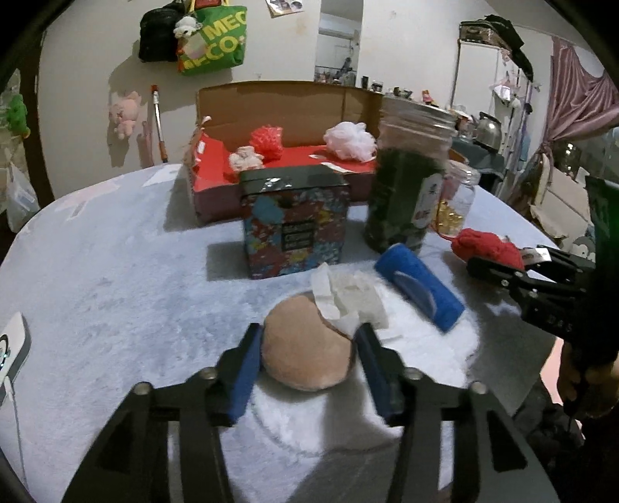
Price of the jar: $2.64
Does the gap between the lens and the spot at pixel (331, 174) exceed 30 cm?
No
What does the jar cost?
The jar costs $2.64.
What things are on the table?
A patterned box, a dark-filled jar, a tan round object, a blue cylinder, white tissue, an open cardboard box and red crumpled items.
Where along the depth axis is the peach ball located at (307, 350), counting from the camera in centimetres? A rough figure will do.
10 cm
For this image, determine the depth of the spot at pixel (151, 182). [centimetres] A rough figure will do.
29 cm
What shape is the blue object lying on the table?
It is roughly a cylinder.
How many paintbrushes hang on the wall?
Just one.
